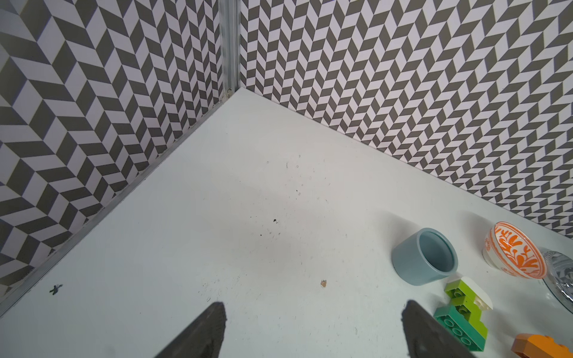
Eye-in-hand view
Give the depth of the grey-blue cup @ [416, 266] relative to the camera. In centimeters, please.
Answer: Depth: 32.5 cm.
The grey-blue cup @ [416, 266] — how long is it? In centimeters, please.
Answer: It's 10.0 cm long.
